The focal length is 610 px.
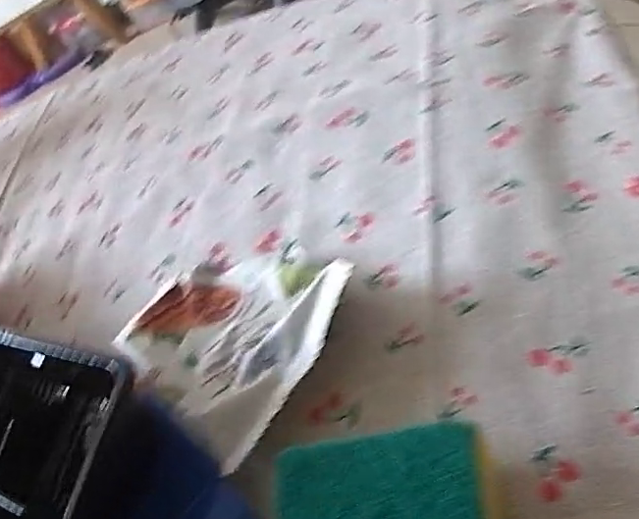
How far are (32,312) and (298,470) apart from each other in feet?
0.694

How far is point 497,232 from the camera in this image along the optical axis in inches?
8.73

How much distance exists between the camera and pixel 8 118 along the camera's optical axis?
47.1 centimetres

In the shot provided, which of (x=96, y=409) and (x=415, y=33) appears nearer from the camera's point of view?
(x=96, y=409)

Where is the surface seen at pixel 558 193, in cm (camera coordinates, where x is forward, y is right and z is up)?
(22.7, 9.2, 2.9)

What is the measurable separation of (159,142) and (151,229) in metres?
0.070

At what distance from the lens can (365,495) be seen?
0.486 feet

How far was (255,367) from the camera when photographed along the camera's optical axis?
0.205 m

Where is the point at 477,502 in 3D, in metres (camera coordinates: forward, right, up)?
(0.136, 0.038, -0.059)

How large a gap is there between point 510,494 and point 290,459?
0.218ft

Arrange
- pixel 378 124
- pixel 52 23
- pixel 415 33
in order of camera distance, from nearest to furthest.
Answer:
1. pixel 378 124
2. pixel 415 33
3. pixel 52 23

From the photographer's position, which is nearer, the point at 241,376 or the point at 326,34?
the point at 241,376

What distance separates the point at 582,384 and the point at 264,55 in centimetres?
27.5

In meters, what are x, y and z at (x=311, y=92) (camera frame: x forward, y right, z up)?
(0.317, -0.007, 0.090)

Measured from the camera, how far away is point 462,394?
0.187 metres

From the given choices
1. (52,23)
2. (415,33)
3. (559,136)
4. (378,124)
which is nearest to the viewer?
(559,136)

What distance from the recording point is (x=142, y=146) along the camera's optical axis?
1.147ft

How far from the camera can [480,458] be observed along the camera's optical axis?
14.5 centimetres

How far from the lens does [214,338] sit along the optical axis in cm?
23.2

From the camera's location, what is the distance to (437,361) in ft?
0.646

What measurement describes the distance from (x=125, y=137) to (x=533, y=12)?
0.819ft

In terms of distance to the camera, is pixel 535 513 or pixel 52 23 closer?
pixel 535 513

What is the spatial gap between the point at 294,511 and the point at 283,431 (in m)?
0.051
